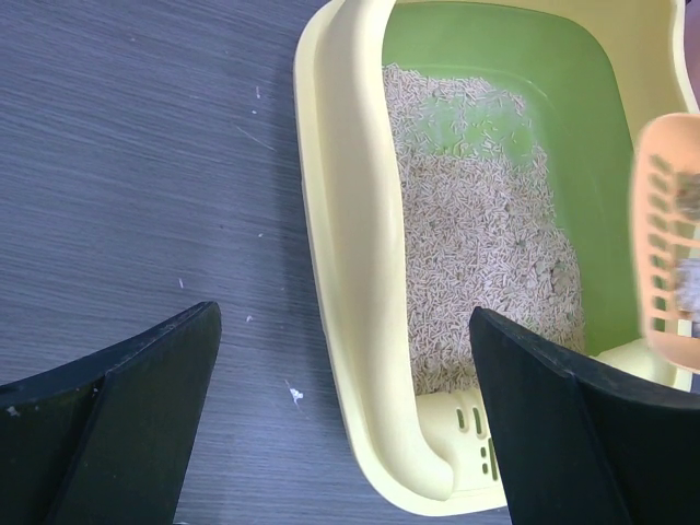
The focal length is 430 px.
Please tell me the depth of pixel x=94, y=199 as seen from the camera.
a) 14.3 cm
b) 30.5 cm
b

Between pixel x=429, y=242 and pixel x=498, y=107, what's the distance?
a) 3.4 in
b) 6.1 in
b

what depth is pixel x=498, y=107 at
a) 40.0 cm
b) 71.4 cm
a

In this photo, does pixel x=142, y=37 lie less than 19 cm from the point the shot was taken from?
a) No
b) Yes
a

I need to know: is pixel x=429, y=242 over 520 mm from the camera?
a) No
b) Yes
a

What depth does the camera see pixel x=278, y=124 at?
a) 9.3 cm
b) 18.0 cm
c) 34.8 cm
c

